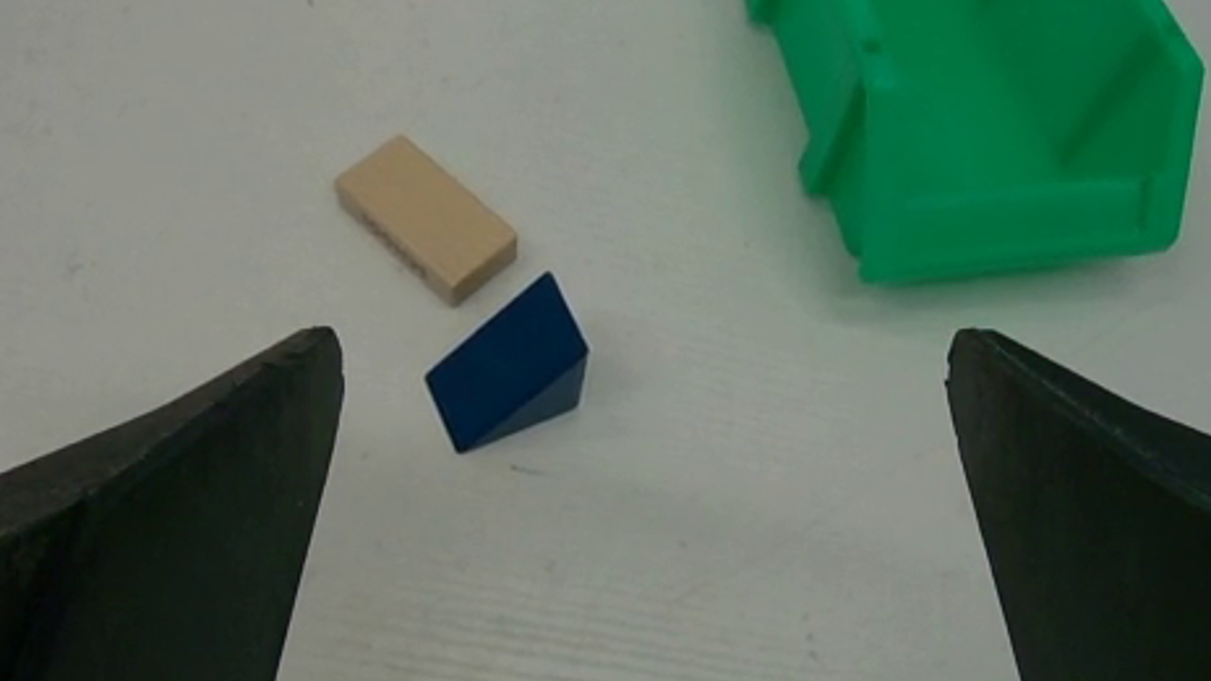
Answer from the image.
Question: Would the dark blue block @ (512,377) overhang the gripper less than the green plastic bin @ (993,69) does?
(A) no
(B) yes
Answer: B

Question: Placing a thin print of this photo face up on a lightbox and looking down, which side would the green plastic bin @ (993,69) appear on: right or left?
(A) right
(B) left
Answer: A

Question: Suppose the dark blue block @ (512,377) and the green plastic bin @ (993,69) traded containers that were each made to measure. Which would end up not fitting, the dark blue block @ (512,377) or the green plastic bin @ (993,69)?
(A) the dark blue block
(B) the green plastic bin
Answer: B

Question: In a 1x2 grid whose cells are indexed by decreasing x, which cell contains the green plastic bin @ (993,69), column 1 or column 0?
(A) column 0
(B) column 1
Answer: A

